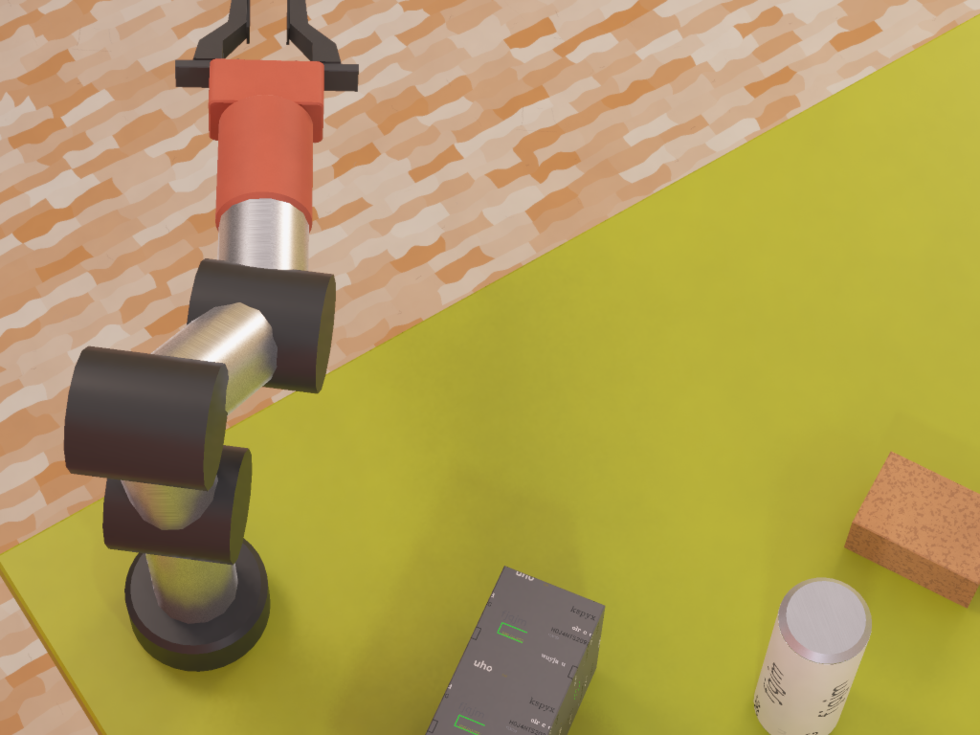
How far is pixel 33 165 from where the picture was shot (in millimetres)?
2572

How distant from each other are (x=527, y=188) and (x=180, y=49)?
0.401 m

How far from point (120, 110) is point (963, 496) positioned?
4.215 feet

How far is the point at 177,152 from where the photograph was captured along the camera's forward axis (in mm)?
2583

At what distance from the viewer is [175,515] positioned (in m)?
1.378

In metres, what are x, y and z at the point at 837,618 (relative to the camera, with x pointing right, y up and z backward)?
(0.196, -0.142, -1.423)

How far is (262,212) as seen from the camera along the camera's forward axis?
4.616 ft

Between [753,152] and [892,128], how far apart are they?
3.93 inches

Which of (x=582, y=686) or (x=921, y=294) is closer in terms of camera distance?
(x=582, y=686)

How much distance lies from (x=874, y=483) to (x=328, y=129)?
114.9 centimetres

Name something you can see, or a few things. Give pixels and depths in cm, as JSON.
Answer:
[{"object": "can", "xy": [812, 657], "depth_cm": 141.4}]

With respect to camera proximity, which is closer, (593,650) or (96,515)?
(593,650)

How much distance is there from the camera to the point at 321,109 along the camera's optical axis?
4.824ft

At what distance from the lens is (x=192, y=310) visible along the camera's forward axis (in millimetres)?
1362

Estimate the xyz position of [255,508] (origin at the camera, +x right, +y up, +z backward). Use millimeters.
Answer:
(-149, -89, -1599)

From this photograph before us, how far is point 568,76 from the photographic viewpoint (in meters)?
2.640

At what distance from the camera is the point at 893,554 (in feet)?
5.142

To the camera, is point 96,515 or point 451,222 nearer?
point 96,515
